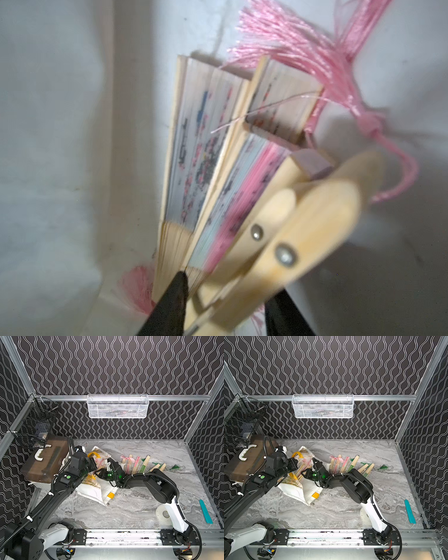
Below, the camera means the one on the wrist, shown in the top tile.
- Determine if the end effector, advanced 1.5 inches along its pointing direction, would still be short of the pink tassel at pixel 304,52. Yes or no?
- no
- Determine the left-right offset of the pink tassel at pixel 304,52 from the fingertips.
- right by 0.029 meters
